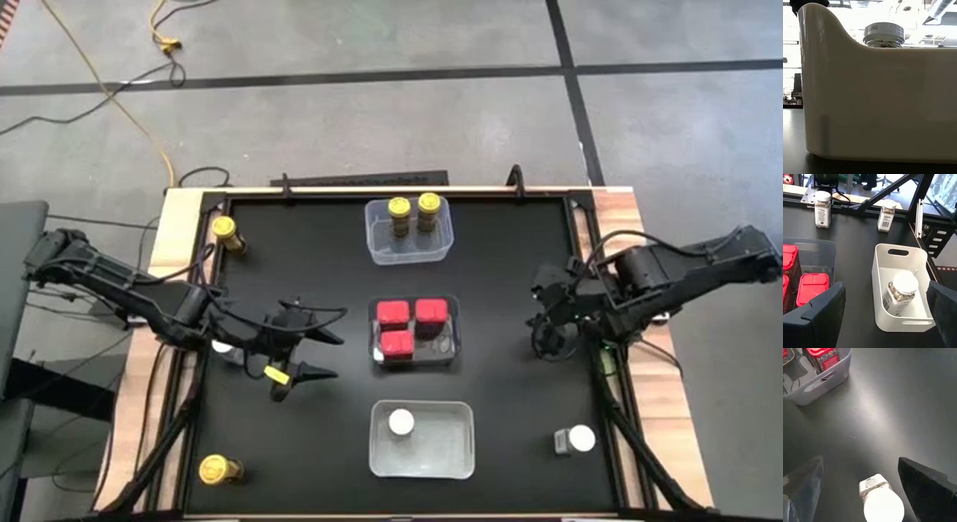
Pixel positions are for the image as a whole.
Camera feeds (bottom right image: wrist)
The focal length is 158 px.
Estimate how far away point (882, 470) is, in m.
0.29
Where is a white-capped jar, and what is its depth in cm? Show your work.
Position in the image: (881, 502)
Endpoints: (863, 503), (897, 495)
Size in pixels = sqrt((897 - 863)^2 + (503 - 495)^2) = 35 px
Physical size: about 4.0 cm
Distance from the camera = focal length * physical size / size in pixels = 158 * 4.0 / 35 = 18.1 cm
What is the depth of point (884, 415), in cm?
30.0
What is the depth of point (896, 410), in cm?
29.9
